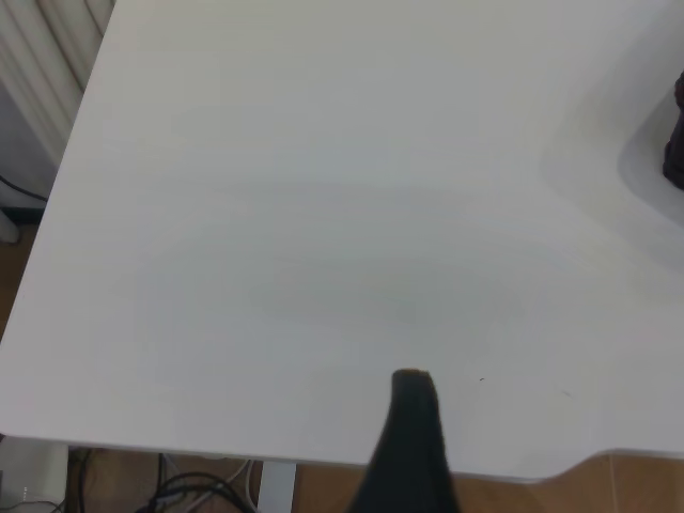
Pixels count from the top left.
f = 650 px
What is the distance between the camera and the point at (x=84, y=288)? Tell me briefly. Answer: The point at (x=84, y=288) sits about 19.6 inches away.
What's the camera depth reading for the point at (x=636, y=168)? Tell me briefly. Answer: Around 21.4 inches.
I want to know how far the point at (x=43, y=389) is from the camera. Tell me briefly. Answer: About 18.2 inches.
